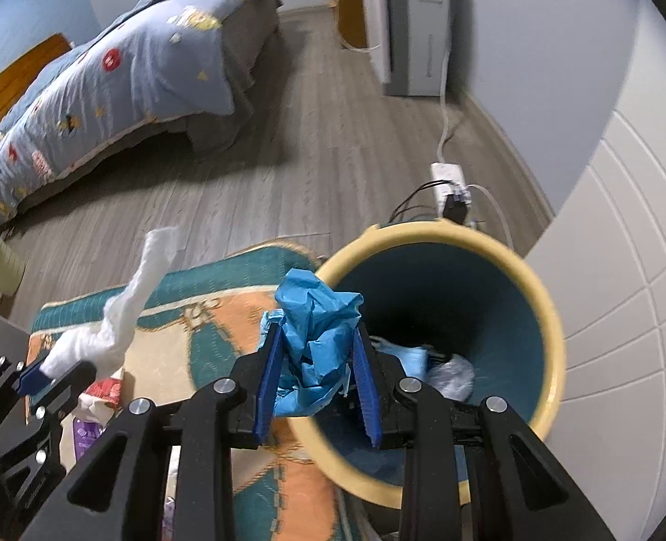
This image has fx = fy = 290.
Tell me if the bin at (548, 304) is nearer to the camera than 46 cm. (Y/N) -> Y
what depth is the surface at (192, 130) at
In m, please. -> It's 0.721 m away.
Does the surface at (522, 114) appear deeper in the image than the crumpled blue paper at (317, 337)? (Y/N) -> Y
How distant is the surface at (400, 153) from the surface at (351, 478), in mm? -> It comes to 745 mm.
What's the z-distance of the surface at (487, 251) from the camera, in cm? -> The surface at (487, 251) sits about 25.4 cm away.
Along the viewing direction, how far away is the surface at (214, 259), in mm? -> Its depth is about 610 mm.
